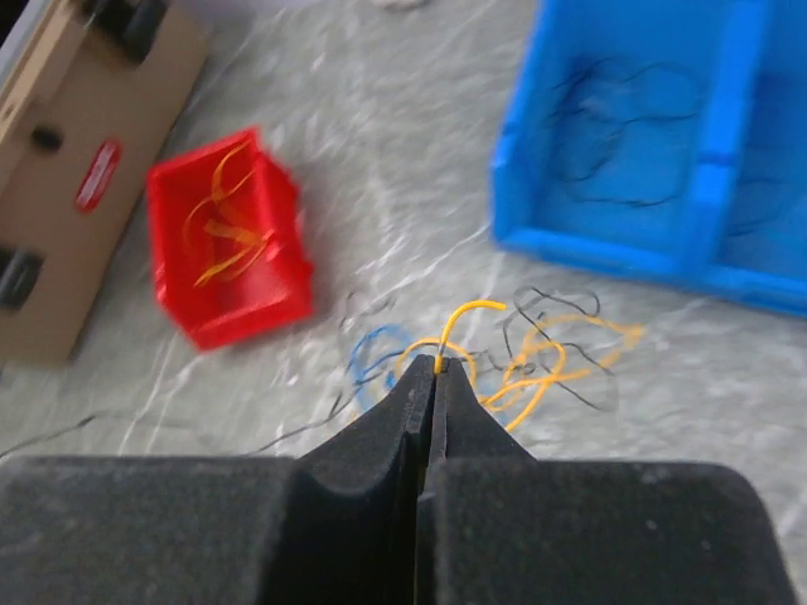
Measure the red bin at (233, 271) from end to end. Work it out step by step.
Actual span ≈ 18.5 cm
Endpoints: (207, 147), (245, 338)
Apparent span = √((245 − 207)² + (338 − 147)²) = 195 px
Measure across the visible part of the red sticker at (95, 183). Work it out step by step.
Actual span ≈ 8.3 cm
Endpoints: (82, 212), (117, 140)
Apparent span = √((117 − 82)² + (212 − 140)²) = 80 px
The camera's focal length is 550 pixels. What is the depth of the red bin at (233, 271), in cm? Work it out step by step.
Depth = focal length × actual span / apparent span = 550 × 18.5 / 195 = 52.2 cm
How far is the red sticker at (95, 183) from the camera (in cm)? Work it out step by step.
Depth = focal length × actual span / apparent span = 550 × 8.3 / 80 = 57.1 cm
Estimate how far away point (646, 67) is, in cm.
50.0
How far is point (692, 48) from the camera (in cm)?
47.1
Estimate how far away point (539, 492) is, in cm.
3.2
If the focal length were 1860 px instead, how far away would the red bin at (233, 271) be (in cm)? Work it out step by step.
Depth = focal length × actual span / apparent span = 1860 × 18.5 / 195 = 176.5 cm
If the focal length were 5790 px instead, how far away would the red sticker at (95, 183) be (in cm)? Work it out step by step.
Depth = focal length × actual span / apparent span = 5790 × 8.3 / 80 = 600.7 cm
